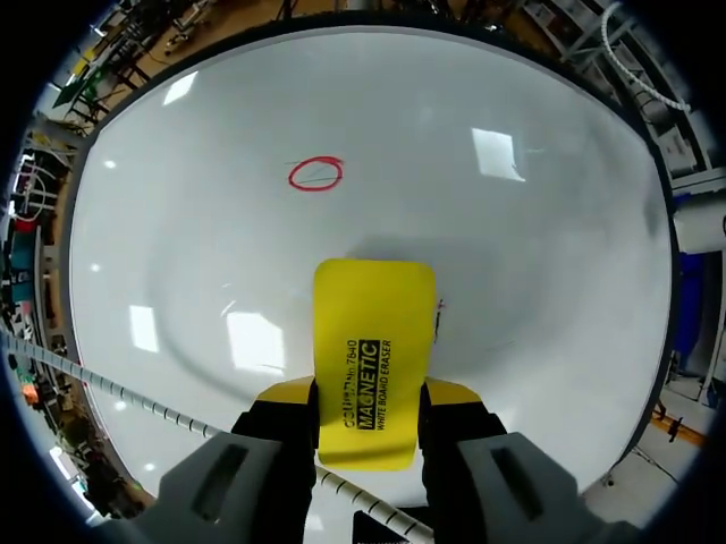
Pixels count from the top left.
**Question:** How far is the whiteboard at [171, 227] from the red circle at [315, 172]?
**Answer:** Just about 4.3 inches.

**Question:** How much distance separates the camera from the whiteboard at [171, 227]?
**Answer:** About 4.8 inches.

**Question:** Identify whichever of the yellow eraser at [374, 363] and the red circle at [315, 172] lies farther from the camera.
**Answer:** Looks like the red circle.

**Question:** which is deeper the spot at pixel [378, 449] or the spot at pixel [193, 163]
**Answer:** It's the spot at pixel [193, 163].

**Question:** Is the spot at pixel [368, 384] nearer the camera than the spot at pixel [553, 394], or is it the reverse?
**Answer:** The spot at pixel [368, 384], I think.

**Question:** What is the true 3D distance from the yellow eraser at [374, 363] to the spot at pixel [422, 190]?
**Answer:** It's about 3.6 inches.

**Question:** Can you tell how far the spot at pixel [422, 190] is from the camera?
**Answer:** 4.9 inches or so.

